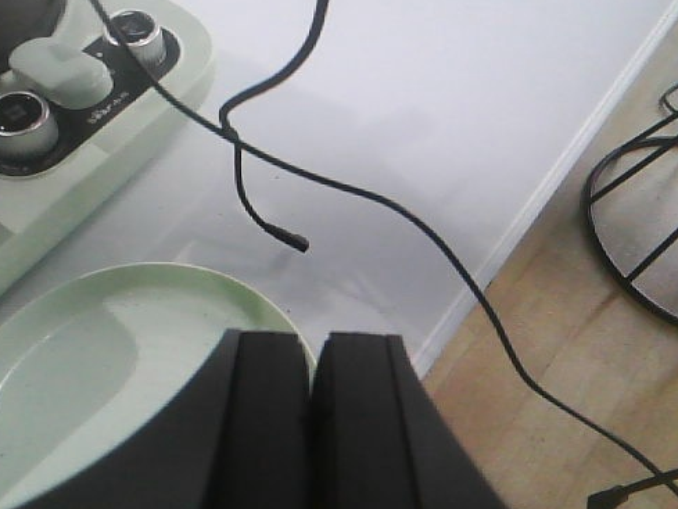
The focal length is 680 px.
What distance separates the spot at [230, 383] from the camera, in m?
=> 0.096 meters
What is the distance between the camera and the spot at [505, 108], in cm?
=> 48.4 centimeters
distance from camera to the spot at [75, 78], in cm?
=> 32.8 centimeters
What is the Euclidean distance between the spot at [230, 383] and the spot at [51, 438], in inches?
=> 11.1 inches
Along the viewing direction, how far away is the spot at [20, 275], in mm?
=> 357 millimeters
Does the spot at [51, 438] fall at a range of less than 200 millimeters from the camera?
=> No
